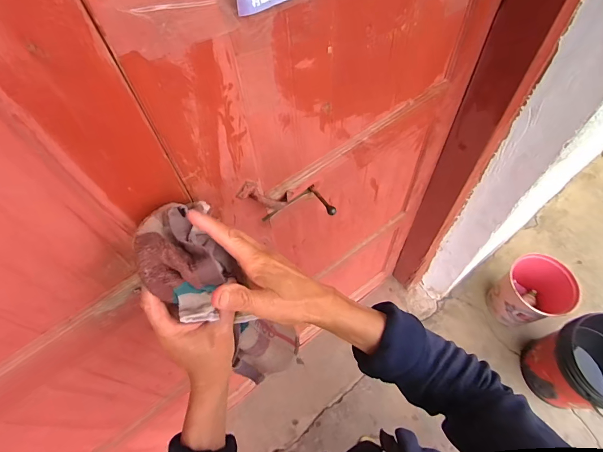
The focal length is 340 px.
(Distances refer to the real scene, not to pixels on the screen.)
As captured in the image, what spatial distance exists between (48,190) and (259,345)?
0.972ft

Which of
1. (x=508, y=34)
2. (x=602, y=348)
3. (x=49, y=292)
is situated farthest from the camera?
(x=602, y=348)

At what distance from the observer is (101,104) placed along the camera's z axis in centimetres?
31.5

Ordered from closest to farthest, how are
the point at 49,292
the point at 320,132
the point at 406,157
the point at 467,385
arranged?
the point at 467,385 → the point at 49,292 → the point at 320,132 → the point at 406,157

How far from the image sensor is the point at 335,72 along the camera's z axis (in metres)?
0.486

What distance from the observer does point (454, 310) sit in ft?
5.030

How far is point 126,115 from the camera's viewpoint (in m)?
0.336

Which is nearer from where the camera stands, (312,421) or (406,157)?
(406,157)

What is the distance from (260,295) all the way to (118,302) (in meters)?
0.289

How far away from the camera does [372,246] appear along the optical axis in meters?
1.178

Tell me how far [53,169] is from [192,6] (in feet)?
0.634

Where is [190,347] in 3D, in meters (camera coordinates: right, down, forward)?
(-0.120, 0.132, 0.380)

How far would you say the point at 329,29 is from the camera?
0.425m

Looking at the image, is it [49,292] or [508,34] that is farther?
[508,34]

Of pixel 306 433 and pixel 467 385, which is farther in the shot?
pixel 306 433

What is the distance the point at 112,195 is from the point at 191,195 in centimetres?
10.0

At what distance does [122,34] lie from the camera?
28.2 cm

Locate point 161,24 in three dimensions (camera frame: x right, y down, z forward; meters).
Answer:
(-0.117, -0.169, 0.295)

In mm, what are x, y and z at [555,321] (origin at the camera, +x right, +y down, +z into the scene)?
(1077, 402, 1414)

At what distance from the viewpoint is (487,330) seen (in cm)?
147.8

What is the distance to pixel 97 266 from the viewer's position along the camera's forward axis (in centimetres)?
44.8

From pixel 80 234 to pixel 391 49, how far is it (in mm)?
497

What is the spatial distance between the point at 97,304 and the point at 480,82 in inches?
32.13
